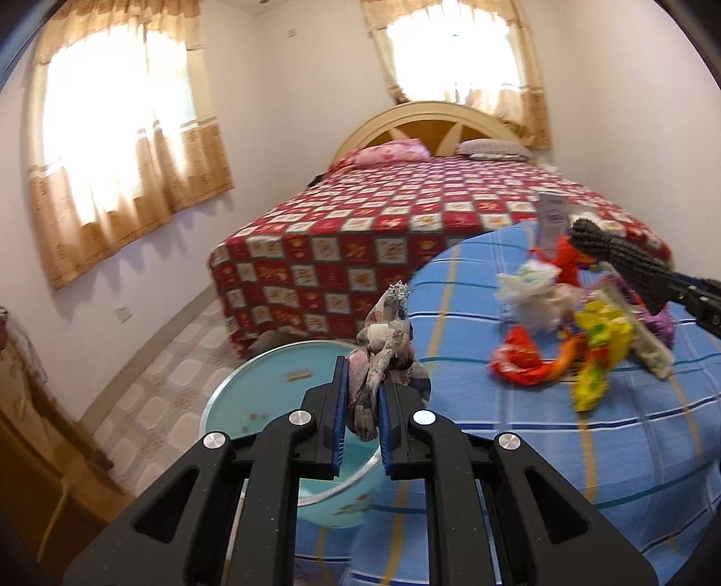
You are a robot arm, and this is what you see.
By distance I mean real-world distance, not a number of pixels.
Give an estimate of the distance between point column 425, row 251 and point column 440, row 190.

Roughly 41.7 cm

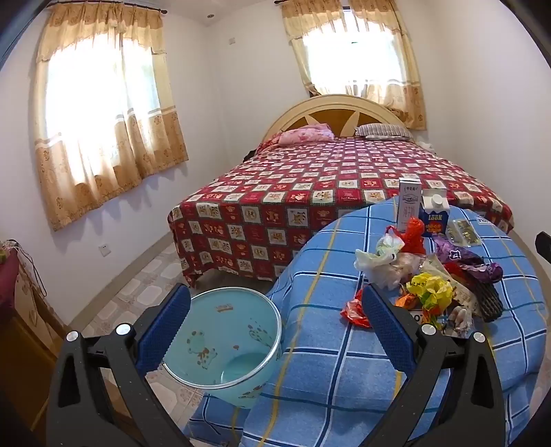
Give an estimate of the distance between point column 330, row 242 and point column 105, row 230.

Roughly 166.6 cm

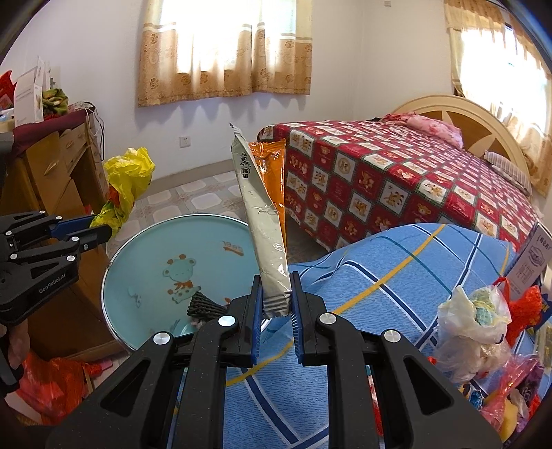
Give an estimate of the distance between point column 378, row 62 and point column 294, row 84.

Roughly 135.5 cm

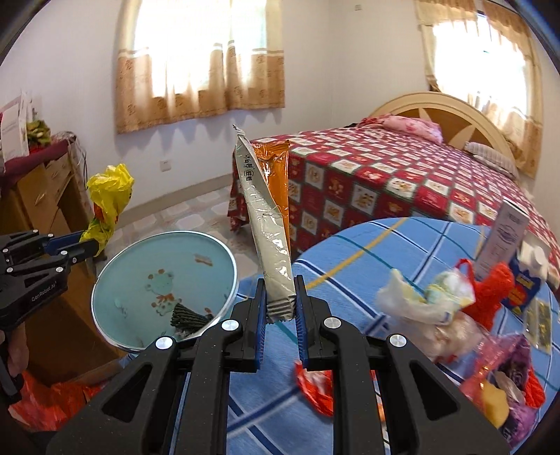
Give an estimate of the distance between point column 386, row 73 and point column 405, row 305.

Roughly 278.4 cm

